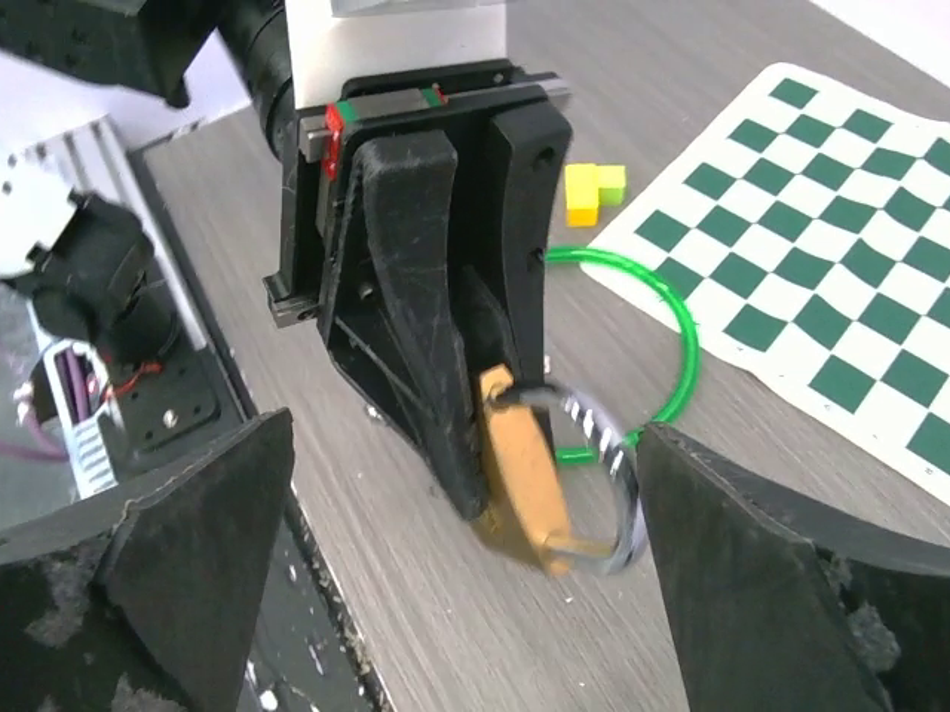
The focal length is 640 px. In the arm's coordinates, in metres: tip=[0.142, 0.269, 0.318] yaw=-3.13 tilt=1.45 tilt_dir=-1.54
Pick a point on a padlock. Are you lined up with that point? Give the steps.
Padlock: at (523, 473)
Going straight down, the gripper lands at: (482, 520)
Offset right in the picture: about 0.014 m
Offset up in the picture: about 0.009 m
Picture right, in the arm's axes = (cos(yaw), sin(yaw)) = (cos(-3.13), sin(-3.13)) = (-1.000, -0.012)
Picture up, in the arm's axes = (-sin(yaw), cos(yaw)) = (0.012, -1.000)
Move = offset right * picture right + offset up * picture up = 0.014 * (-1.000, -0.012) + 0.009 * (0.012, -1.000) = (-0.014, -0.009) m
Target = tip + move = (0.142, 0.269) + (-0.014, -0.009) = (0.128, 0.260) m
Distance to move = sqrt((-0.014)^2 + (-0.009)^2) = 0.017 m
Lined up (within 0.02 m)? 0.017 < 0.02, so yes
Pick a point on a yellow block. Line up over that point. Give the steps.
Yellow block: at (593, 186)
Going straight down, the gripper lands at: (482, 520)
Offset right in the picture: about 0.079 m
Offset up in the picture: about 0.355 m
Picture right, in the arm's axes = (cos(yaw), sin(yaw)) = (cos(-3.13), sin(-3.13)) = (-1.000, -0.012)
Picture up, in the arm's axes = (-sin(yaw), cos(yaw)) = (0.012, -1.000)
Move = offset right * picture right + offset up * picture up = 0.079 * (-1.000, -0.012) + 0.355 * (0.012, -1.000) = (-0.075, -0.356) m
Target = tip + move = (0.142, 0.269) + (-0.075, -0.356) = (0.067, -0.087) m
Distance to move = sqrt((-0.075)^2 + (-0.356)^2) = 0.364 m
Already lined up (within 0.02 m)? 0.364 >= 0.02, so no
